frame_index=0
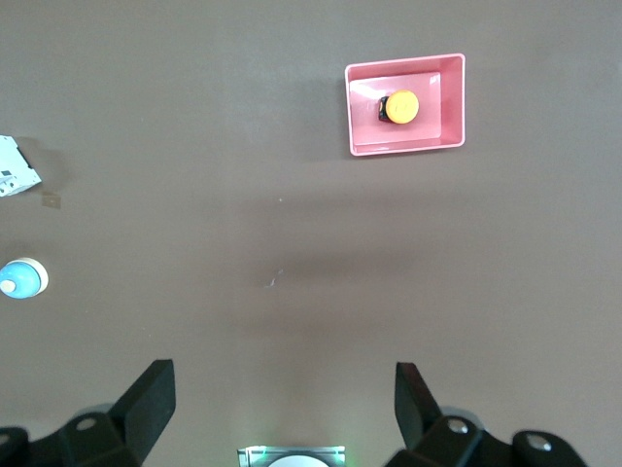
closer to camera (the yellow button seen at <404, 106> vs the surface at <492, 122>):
The yellow button seen at <404, 106>
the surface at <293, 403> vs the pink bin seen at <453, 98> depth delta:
17.5 cm
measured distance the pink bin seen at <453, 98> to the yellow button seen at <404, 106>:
8.5 cm
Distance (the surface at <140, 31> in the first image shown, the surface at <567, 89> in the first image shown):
59.2 cm
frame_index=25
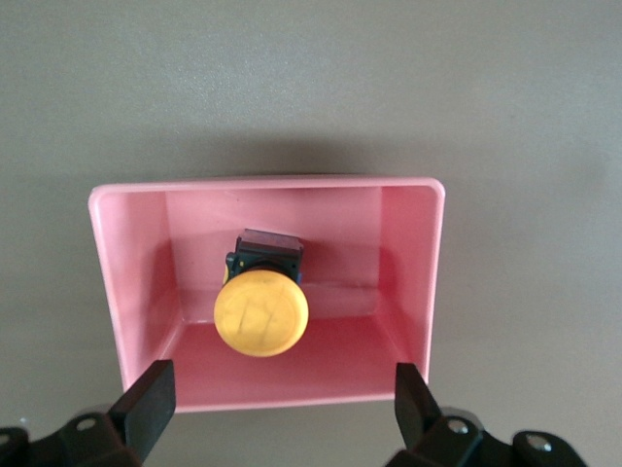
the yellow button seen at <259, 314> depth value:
15.2 cm
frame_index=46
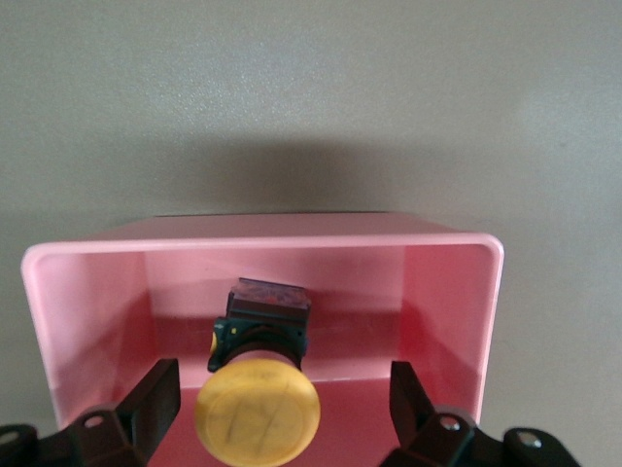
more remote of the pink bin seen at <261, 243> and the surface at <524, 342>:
The surface at <524, 342>
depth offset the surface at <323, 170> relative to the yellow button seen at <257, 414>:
6.7 cm
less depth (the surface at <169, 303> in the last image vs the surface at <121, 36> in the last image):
The surface at <121, 36> in the last image
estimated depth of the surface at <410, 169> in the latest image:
18.1 cm
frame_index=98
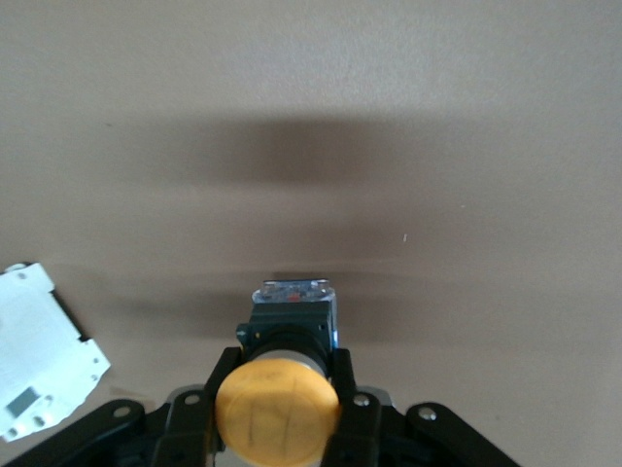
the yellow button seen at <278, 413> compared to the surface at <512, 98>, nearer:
The yellow button seen at <278, 413>
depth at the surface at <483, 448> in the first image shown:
10.0 cm
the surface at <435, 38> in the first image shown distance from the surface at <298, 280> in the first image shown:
39.8 cm
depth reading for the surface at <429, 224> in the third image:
15.2 cm
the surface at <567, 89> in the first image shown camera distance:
51.7 cm
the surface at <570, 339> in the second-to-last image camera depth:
21.6 cm
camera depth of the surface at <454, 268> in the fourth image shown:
18.8 cm
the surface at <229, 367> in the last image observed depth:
14.0 cm
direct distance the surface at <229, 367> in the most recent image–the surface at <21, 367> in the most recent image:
10.9 cm
